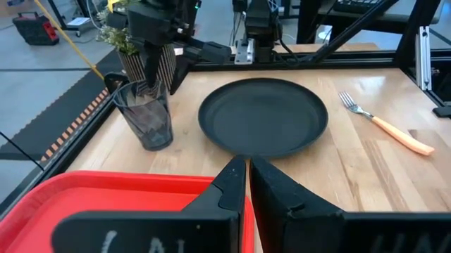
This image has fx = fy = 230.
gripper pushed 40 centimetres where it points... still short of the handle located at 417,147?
No.

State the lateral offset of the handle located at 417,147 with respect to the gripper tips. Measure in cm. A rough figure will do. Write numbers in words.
Thirty-one centimetres to the right.

